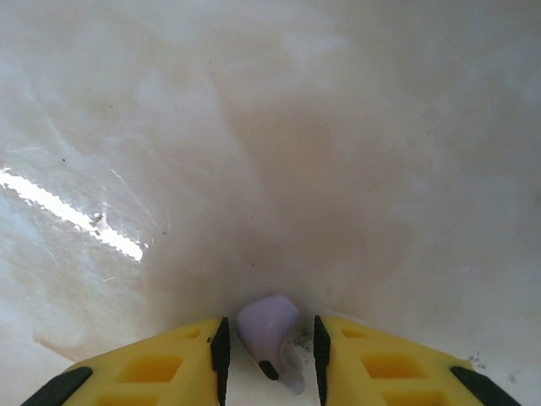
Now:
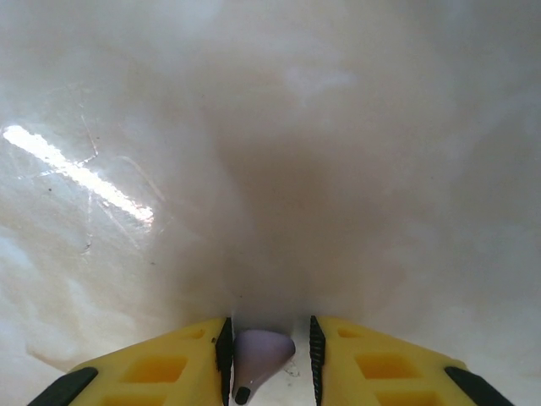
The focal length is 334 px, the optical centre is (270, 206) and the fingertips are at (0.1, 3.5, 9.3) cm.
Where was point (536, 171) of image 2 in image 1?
[521, 124]
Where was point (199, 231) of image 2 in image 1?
[210, 196]
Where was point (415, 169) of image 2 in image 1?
[410, 126]
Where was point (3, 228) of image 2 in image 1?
[15, 203]
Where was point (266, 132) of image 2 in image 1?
[270, 93]
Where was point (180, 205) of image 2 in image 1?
[190, 169]
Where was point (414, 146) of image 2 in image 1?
[407, 104]
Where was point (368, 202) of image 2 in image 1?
[370, 160]
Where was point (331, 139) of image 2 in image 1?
[331, 97]
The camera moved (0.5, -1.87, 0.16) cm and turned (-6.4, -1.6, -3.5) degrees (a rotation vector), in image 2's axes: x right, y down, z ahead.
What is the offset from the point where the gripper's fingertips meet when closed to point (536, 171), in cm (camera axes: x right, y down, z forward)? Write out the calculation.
Same point in image 1: (521, 124)
Lens distortion: small
Corrected for the turn = (521, 124) rotated by (6.4, 1.6, 3.5) degrees = (550, 98)
Parallax in y = 98 - 171 = -73 px
Pixels from centre = 98 - 206 = -108 px
Depth = (focal length * move down - pixels from centre * move ahead) / parallax = (334 * (-1.87) - (-108) * 0.16) / (-73) = (-624.58 - (-17.28)) / (-73) = -607.3 / (-73) = 8.3 cm
Right of the camera = (x - centre x) * depth / focal length = (536 - 270) * 8.3 / 334 = 6.6 cm
Down from the camera = (y - centre y) * depth / focal length = (171 - 206) * 8.3 / 334 = -0.9 cm
Offset = (right, down, depth) - fingertips = (6.6, -0.9, 8.3) - (0.1, 3.5, 9.3) = (6.5, -4.4, -1.0) cm
If I closed now, would that point be between the fingertips? no
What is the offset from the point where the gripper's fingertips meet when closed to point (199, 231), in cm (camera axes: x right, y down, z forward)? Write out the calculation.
Same point in image 1: (210, 196)
Lens distortion: small
Corrected for the turn = (210, 196) rotated by (6.4, 1.6, 3.5) degrees = (221, 155)
Parallax in y = 155 - 231 = -76 px
Pixels from centre = 155 - 206 = -51 px
Depth = (focal length * move down - pixels from centre * move ahead) / parallax = (334 * (-1.87) - (-51) * 0.16) / (-76) = (-624.58 - (-8.16)) / (-76) = -616.42 / (-76) = 8.1 cm
Right of the camera = (x - centre x) * depth / focal length = (199 - 270) * 8.1 / 334 = -1.7 cm
Down from the camera = (y - centre y) * depth / focal length = (231 - 206) * 8.1 / 334 = 0.6 cm
Offset = (right, down, depth) - fingertips = (-1.7, 0.6, 8.1) - (0.1, 3.5, 9.3) = (-1.8, -2.9, -1.2) cm
If I closed now, would that point be between the fingertips? no
